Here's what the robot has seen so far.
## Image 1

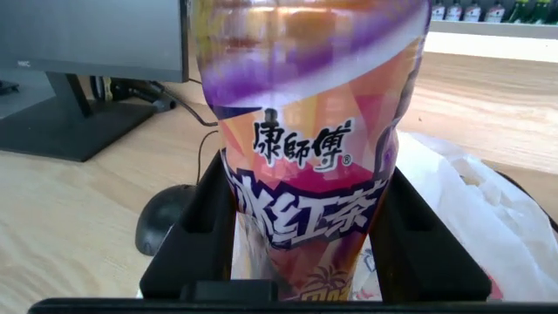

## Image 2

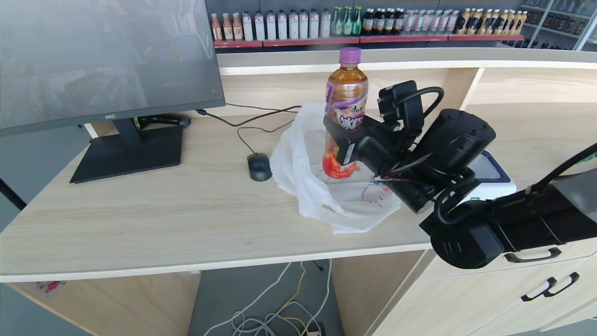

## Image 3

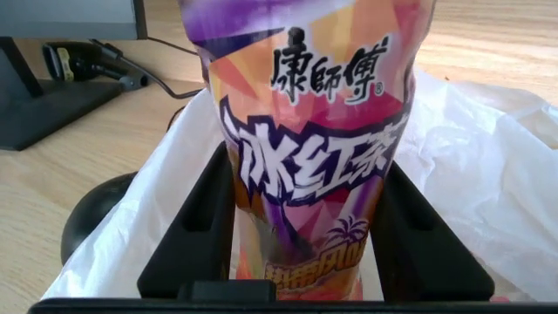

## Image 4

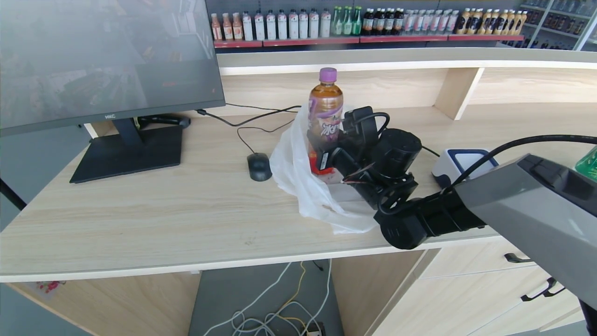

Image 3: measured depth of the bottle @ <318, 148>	7 cm
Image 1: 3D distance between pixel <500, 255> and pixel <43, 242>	41 cm
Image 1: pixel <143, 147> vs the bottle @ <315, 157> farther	pixel <143, 147>
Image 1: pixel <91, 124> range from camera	48 cm
